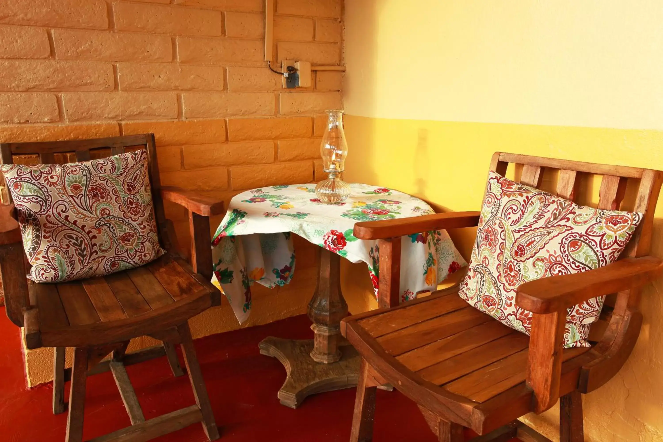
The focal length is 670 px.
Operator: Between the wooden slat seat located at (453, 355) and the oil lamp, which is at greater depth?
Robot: The oil lamp.
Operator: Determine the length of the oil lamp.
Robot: 1.0 ft.
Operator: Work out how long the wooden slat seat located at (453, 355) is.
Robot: 1.8 ft.
